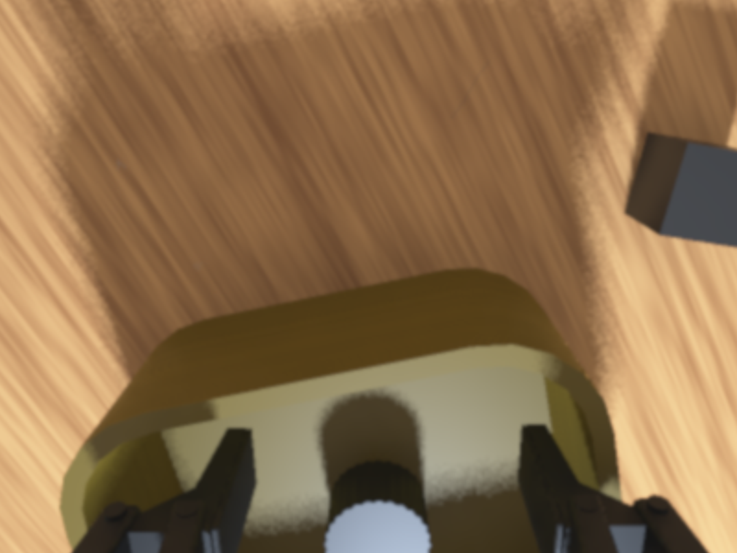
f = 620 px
[request] Determine whether the cube at (699, 190) is positioned at a distance of less than 8 inches from the camera. Return a boolean.
[reply] true
[request] how far is it the cube at (699, 190) to the cap at (376, 524)
Round it.
[reply] 5 inches
[request] depth of the cap at (376, 524)
Round it.
[reply] 7 inches
[request] Tell me whether the point at (721, 102) is closer to the camera than the bin at (345, 432). Return a boolean.
[reply] true
[request] Quick one: depth of the point at (432, 271)? Round it.
[reply] 7 inches
[request] What distance is the point at (432, 111) from the camera at? Round it.
[reply] 7 inches
